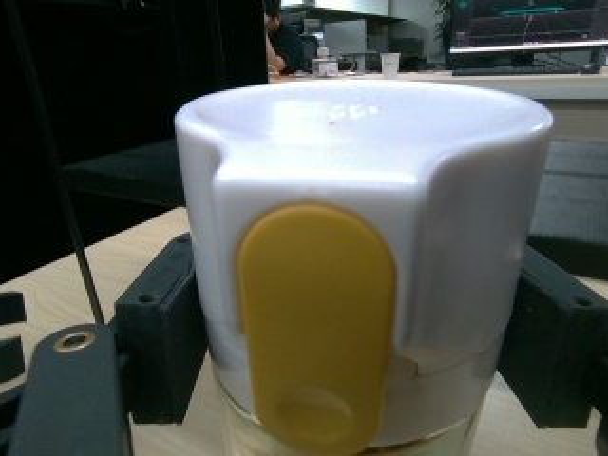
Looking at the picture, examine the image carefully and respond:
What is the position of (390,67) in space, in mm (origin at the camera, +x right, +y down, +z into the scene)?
(353, -656, 1684)

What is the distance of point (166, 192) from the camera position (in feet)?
0.743

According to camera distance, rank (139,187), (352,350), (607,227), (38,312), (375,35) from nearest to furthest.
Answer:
(352,350) < (607,227) < (139,187) < (38,312) < (375,35)

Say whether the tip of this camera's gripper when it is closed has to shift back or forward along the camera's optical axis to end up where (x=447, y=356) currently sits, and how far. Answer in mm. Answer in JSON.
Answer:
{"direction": "back", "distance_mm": 47}

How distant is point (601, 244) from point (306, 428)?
12.0cm

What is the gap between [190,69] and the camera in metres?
1.382

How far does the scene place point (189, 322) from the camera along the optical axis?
7.9cm

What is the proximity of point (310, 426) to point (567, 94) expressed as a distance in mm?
1492

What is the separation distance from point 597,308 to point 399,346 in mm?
35

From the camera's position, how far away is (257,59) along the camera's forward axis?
1295 millimetres

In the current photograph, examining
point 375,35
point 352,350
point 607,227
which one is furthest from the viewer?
point 375,35

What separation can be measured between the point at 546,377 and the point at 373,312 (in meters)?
0.039

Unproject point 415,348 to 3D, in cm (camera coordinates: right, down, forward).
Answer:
(1.6, 1.8, 6.1)

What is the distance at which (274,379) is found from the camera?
6.3 cm

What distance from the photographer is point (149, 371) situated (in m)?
0.072

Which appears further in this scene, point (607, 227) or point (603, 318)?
point (607, 227)

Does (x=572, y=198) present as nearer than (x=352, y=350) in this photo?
No

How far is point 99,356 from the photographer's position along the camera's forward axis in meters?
0.064

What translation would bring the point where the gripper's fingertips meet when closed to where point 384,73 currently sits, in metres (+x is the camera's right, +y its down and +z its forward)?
(0.321, -0.640, 1.575)

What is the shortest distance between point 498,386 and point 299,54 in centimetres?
231.2

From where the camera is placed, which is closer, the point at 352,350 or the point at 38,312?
the point at 352,350

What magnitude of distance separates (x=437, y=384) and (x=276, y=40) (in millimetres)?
2526

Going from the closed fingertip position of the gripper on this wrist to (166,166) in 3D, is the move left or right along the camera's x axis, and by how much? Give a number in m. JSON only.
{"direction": "left", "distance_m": 0.097}

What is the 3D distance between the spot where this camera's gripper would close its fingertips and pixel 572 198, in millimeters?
119

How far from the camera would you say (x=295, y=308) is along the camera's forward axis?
58 mm

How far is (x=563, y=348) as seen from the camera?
6.8cm

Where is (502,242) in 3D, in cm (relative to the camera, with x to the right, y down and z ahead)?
(2.9, 0.2, 6.1)
